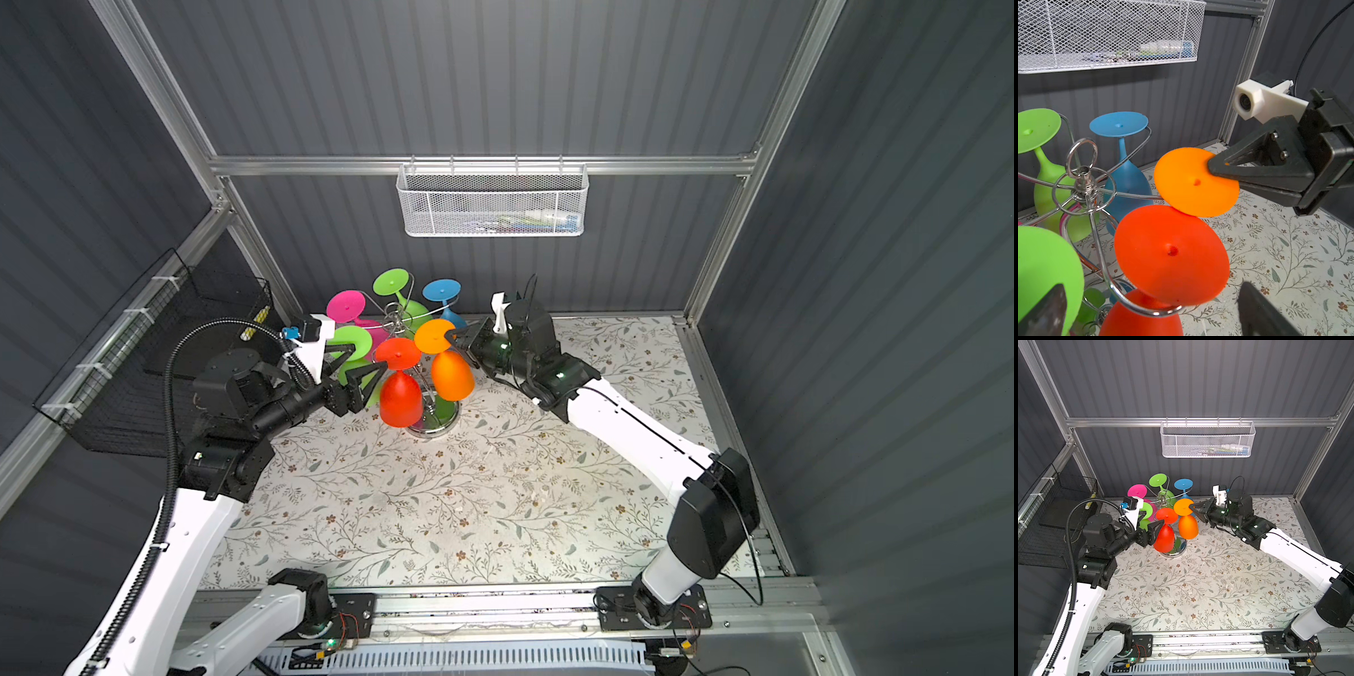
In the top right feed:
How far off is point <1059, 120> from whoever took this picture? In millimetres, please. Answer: 229 millimetres
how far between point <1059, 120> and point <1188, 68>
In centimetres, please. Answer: 54.7 centimetres
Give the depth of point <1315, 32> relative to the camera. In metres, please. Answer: 0.710 metres
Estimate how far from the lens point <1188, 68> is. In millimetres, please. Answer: 699 millimetres
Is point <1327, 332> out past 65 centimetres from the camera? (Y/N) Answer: N
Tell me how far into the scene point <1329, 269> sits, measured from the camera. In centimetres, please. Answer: 59.2 centimetres
